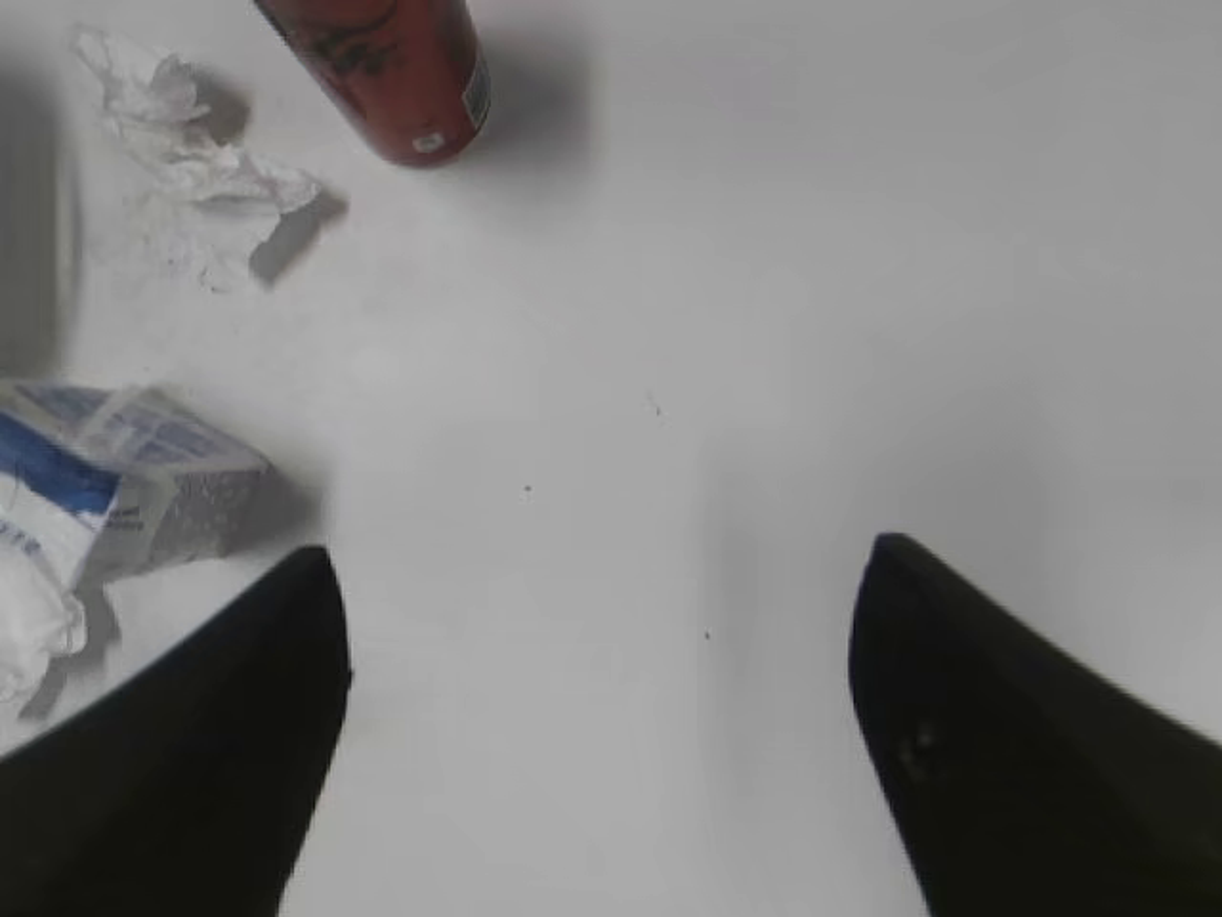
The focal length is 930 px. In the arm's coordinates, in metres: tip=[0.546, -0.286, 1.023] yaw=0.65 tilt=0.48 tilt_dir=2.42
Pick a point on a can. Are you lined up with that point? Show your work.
Can: at (401, 65)
Spot straight below the gripper: (658, 515)
Gap right in the picture ~ -0.072 m
Gap up in the picture ~ 0.137 m
Picture right, in the arm's axes = (cos(yaw), sin(yaw)) = (cos(0.65), sin(0.65)) = (0.796, 0.605)
Picture up, in the arm's axes = (-sin(yaw), cos(yaw)) = (-0.605, 0.796)
Move = gap right * picture right + gap up * picture up = -0.072 * (0.796, 0.605) + 0.137 * (-0.605, 0.796) = (-0.140, 0.065) m
Goal = tip + move = (0.546, -0.286) + (-0.140, 0.065) = (0.406, -0.221) m
Length of the move = sqrt((-0.140)**2 + 0.065**2) = 0.154 m
Lined up (within 0.02 m)? 0.154 >= 0.02, so no
